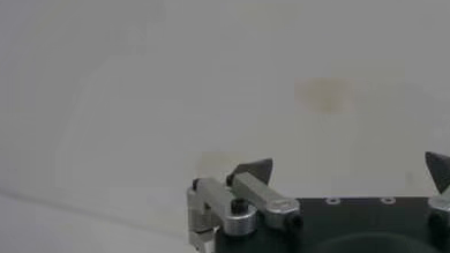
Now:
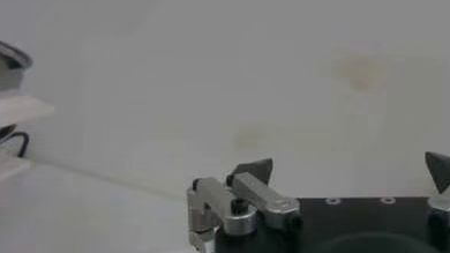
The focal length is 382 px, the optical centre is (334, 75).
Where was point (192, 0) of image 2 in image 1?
[155, 19]
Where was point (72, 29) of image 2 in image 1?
[25, 48]
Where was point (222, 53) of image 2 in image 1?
[186, 74]
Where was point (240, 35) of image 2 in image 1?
[205, 55]
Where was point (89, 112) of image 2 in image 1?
[42, 136]
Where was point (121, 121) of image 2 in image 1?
[77, 145]
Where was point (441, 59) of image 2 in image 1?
[411, 80]
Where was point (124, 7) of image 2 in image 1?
[82, 26]
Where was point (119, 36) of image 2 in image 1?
[77, 56]
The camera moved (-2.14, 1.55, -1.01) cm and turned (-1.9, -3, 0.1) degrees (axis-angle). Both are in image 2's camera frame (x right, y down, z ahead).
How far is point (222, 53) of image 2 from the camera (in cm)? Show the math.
Same point in image 1: (186, 74)
Lens distortion: small
With the camera's turn undone = (186, 74) rotated by (1.9, 3, -0.1) degrees = (208, 62)
Disparity in x = 208 - 222 = -14 px
Pixels from centre = 208 - 334 = -126 px
Depth = (focal length · move right - pixels from centre · move ahead) / disparity = (382 · (-2.14) - (-126) · (-1.01)) / (-14) = (-817.48 - 127.26) / (-14) = -944.74 / (-14) = 67.5 cm
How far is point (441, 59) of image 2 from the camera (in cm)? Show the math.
Same point in image 1: (411, 80)
Lens distortion: small
With the camera's turn undone = (411, 80) rotated by (1.9, 3, -0.1) degrees = (432, 67)
Disparity in x = 432 - 441 = -9 px, too small to triangulate
Depth by eye ≈ 74.7 cm
